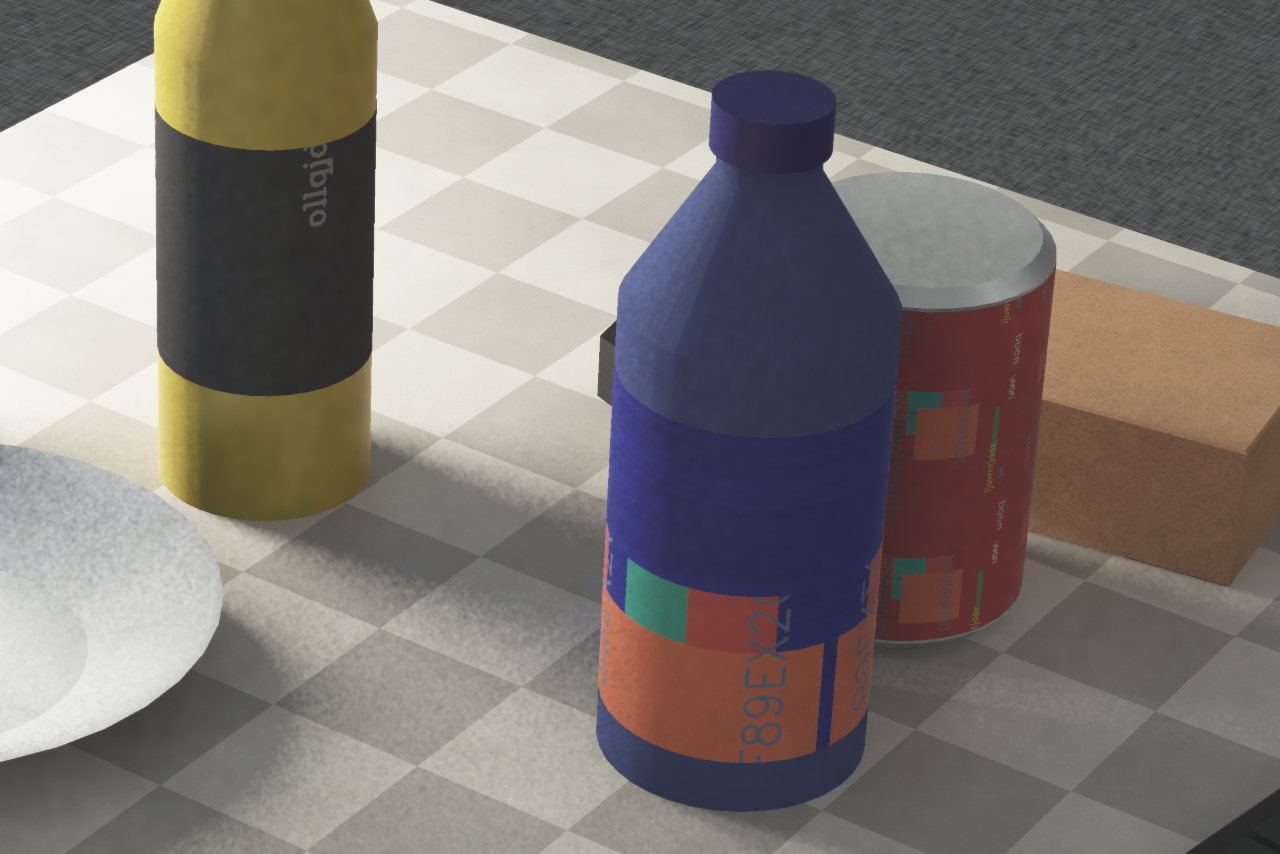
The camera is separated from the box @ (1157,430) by 119.3 centimetres.
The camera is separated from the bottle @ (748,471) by 105.1 centimetres.
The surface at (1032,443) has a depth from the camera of 116.1 centimetres.
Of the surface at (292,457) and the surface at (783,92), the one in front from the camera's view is the surface at (783,92).
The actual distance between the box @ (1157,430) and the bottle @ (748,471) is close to 18.3 centimetres.
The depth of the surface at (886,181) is 116.8 centimetres.
